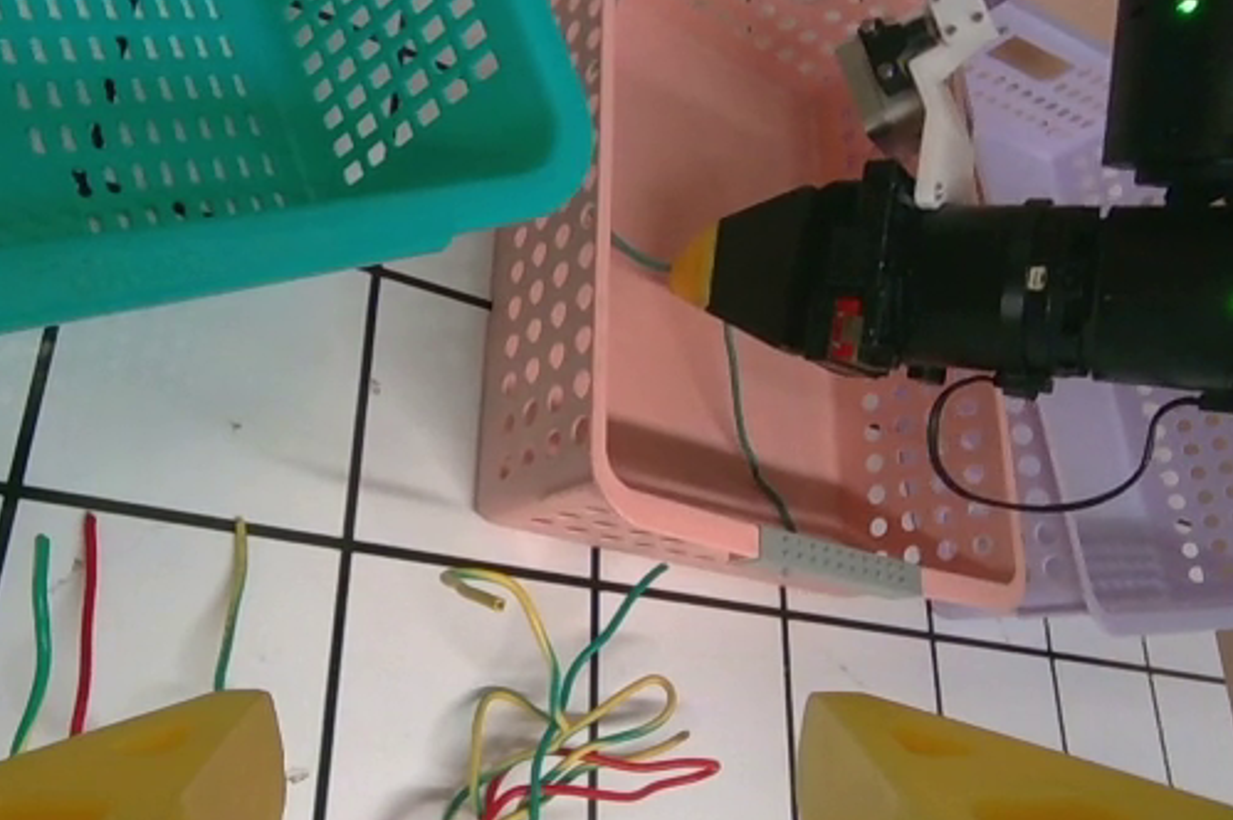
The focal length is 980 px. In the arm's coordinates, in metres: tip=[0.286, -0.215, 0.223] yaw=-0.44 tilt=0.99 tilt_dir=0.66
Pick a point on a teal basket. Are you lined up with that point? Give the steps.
Teal basket: pixel (40, 102)
Where the gripper would land if lowered straight down: (72, 753)
Offset right in the image ≈ -0.042 m
Offset up in the image ≈ 0.187 m
Image right, in the arm's axes = (cos(yaw), sin(yaw)) = (cos(-0.44), sin(-0.44)) = (0.905, -0.426)
Image up, in the arm's axes = (-sin(yaw), cos(yaw)) = (0.426, 0.905)
Move = offset right × image right + offset up × image up = -0.042 × (0.905, -0.426) + 0.187 × (0.426, 0.905) = (0.042, 0.187) m
Goal = tip + move = (0.286, -0.215) + (0.042, 0.187) = (0.328, -0.028) m
Length of the move = √(0.042² + 0.187²) = 0.192 m
Lined up (within 0.02 m)? 0.192 ≥ 0.02, so no
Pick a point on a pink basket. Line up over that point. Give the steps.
Pink basket: pixel (715, 90)
Where the gripper would land if lowered straight down: (72, 753)
Offset right in the image ≈ 0.244 m
Offset up in the image ≈ 0.312 m
Image right, in the arm's axes = (cos(yaw), sin(yaw)) = (cos(-0.44), sin(-0.44)) = (0.905, -0.426)
Image up, in the arm's axes = (-sin(yaw), cos(yaw)) = (0.426, 0.905)
Move = offset right × image right + offset up × image up = 0.244 × (0.905, -0.426) + 0.312 × (0.426, 0.905) = (0.354, 0.178) m
Goal = tip + move = (0.286, -0.215) + (0.354, 0.178) = (0.640, -0.037) m
Length of the move = √(0.354² + 0.178²) = 0.396 m
Lined up before the move (within 0.02 m)? 0.396 ≥ 0.02, so no
